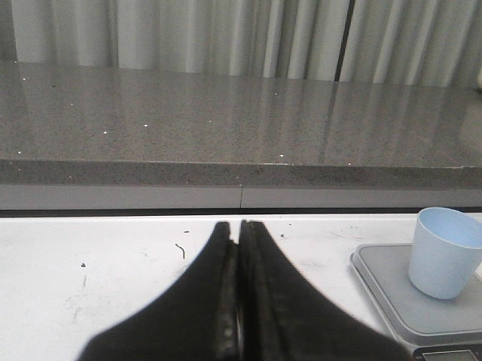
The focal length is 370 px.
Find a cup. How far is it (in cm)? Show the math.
Position in the image: (446, 257)
Endpoints: (439, 298), (453, 210)
Span in the image = √((453 − 439)² + (298 − 210)²) = 89 px
Real span ≈ 10.2 cm
Depth = focal length × real span ÷ span in the image = 370 × 10.2 ÷ 89 = 42.4 cm
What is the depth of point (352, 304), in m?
0.453
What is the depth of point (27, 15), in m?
1.042
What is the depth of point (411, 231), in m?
0.612
